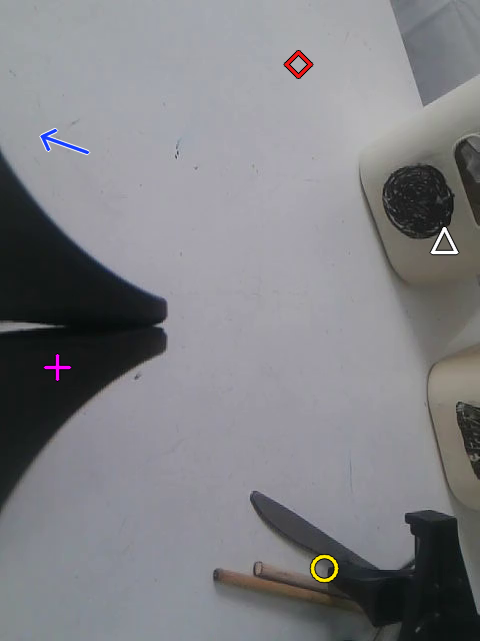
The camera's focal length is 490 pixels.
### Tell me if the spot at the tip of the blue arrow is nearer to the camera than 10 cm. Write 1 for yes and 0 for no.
0

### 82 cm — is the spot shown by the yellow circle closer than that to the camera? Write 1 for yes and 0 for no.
1

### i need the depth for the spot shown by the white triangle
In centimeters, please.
44.5 cm

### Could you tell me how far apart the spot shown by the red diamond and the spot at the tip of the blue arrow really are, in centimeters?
27.7 cm

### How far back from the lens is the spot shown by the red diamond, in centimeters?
44.7 cm

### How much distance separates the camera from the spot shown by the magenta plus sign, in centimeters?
7.3 cm

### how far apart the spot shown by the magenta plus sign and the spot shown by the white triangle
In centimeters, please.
42.7 cm

